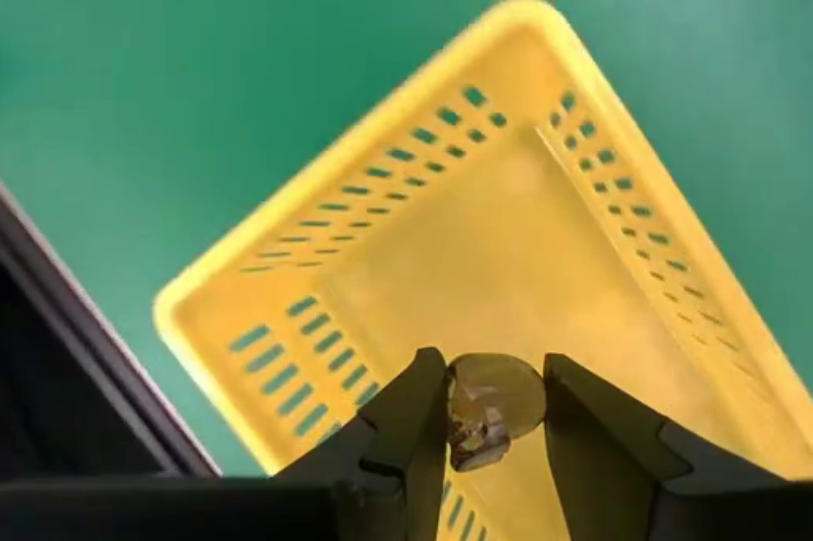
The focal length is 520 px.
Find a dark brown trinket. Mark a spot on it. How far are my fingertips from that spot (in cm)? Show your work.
Where the fingertips would meet: pixel (499, 373), depth: about 10.9 cm
Dark brown trinket: pixel (494, 403), depth: about 9.5 cm
Ahead = object depth - fingertip depth = 9.5 - 10.9 = -1.4 cm
Right of the fingertips: about -0.2 cm
Down from the fingertips: about 0.3 cm
Total distance = sqrt(ahead^2 + right^2 + down^2) = sqrt((-1.4)^2 + (-0.2)^2 + 0.3^2) = 1.4 cm
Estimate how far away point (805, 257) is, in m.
0.138
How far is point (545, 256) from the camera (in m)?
0.152
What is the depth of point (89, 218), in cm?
20.3
